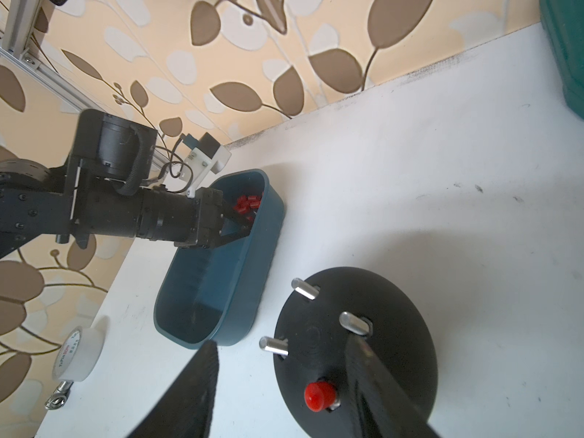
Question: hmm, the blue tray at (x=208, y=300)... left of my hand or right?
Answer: left

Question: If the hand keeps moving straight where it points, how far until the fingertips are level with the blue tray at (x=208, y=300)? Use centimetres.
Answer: 23.9

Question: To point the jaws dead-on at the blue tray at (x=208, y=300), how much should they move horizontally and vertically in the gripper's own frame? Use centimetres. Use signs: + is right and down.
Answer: (-11.9, 21.0)

